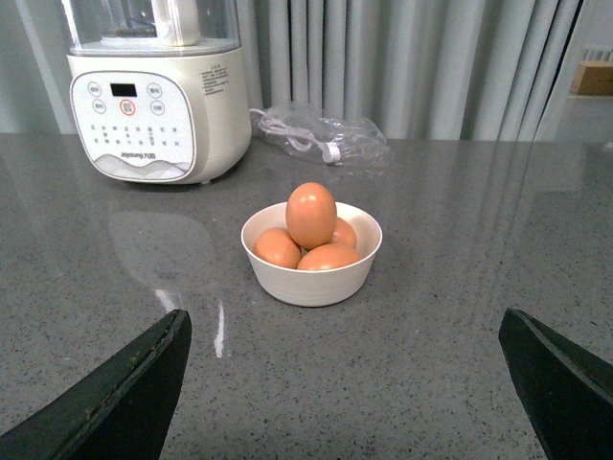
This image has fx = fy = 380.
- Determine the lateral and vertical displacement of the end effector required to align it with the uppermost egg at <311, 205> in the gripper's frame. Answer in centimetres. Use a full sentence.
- The alignment correction needed for the uppermost egg at <311, 205> in the tool frame is 0.5 centimetres left and 6.4 centimetres down.
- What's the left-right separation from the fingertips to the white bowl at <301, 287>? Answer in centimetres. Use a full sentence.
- The left/right displacement of the white bowl at <301, 287> relative to the tool tip is 1.3 centimetres left.
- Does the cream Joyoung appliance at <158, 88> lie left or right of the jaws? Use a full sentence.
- To line up with the cream Joyoung appliance at <158, 88>, the gripper must shift left.
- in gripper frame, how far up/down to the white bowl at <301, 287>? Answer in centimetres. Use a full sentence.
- The TCP, moving up or down in gripper coordinates to center on the white bowl at <301, 287>, needs to go 11.3 centimetres down.
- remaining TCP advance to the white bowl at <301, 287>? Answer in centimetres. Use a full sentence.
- The white bowl at <301, 287> lies ahead of the gripper tips, along the gripper axis, by 15.8 centimetres.
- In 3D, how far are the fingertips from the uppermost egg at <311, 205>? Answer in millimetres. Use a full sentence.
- The uppermost egg at <311, 205> sits 211 millimetres from the gripper's fingertips.
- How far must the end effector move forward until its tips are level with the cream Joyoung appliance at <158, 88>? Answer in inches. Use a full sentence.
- Ignoring sideways offset, the cream Joyoung appliance at <158, 88> is ahead of the fingertips along the approach axis by 14.8 inches.
